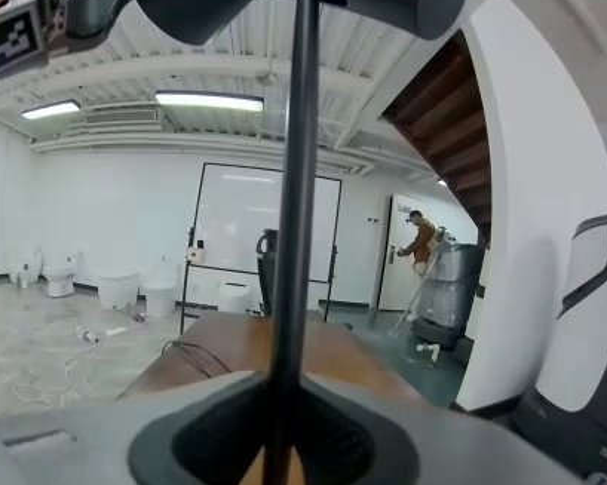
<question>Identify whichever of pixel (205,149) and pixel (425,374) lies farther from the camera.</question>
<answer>pixel (205,149)</answer>
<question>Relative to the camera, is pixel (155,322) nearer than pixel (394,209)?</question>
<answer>yes</answer>
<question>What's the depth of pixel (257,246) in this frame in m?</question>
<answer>1.40</answer>
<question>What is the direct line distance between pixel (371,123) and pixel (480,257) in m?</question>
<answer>1.87</answer>
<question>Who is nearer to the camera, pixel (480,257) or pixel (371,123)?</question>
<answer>pixel (480,257)</answer>
